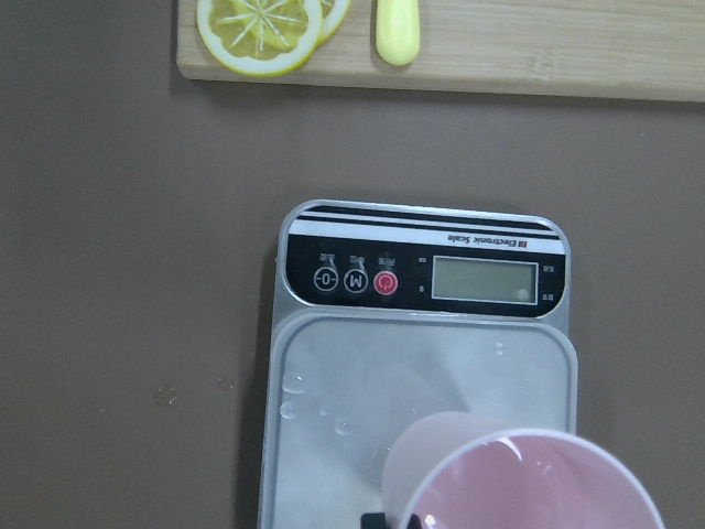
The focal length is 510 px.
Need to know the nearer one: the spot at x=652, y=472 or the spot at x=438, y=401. spot at x=438, y=401
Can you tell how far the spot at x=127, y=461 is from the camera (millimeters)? 248
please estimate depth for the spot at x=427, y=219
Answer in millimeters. 249
